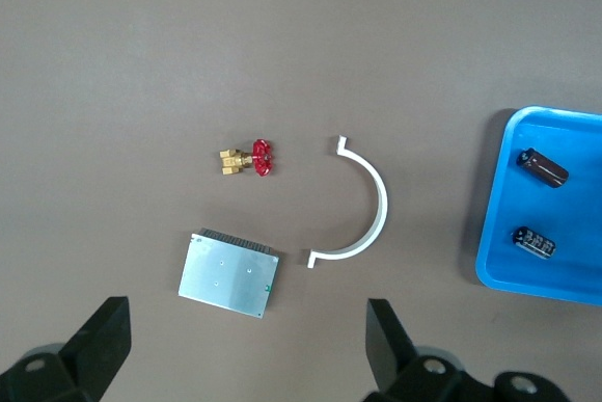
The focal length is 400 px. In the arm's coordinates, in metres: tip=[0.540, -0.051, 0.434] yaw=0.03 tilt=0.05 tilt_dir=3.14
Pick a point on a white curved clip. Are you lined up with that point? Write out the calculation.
White curved clip: pixel (372, 234)
Going straight down, the gripper lands at: (281, 184)
Error right in the picture ≈ 0.130 m
Error up in the picture ≈ -0.072 m
Picture right, in the arm's axes = (cos(yaw), sin(yaw)) = (cos(0.03), sin(0.03)) = (1.000, 0.030)
Picture up, in the arm's axes = (-sin(yaw), cos(yaw)) = (-0.030, 1.000)
Move = error right · picture right + error up · picture up = 0.130 · (1.000, 0.030) + (-0.072) · (-0.030, 1.000) = (0.132, -0.068) m
Target = tip + move = (0.540, -0.051) + (0.132, -0.068) = (0.672, -0.119) m
Distance to move = √(0.132² + (-0.068)²) = 0.148 m
Lined up (within 0.02 m)? 0.148 ≥ 0.02, so no
